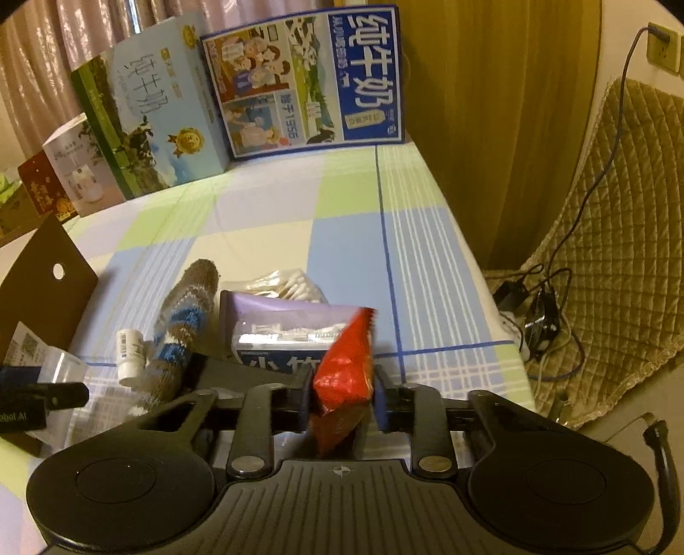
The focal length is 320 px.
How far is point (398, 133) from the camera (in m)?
0.440
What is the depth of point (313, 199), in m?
0.373
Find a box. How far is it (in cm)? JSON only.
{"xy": [145, 99], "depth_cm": 33.4}
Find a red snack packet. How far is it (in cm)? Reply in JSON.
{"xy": [343, 386], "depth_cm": 11.4}
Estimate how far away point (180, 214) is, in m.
0.396
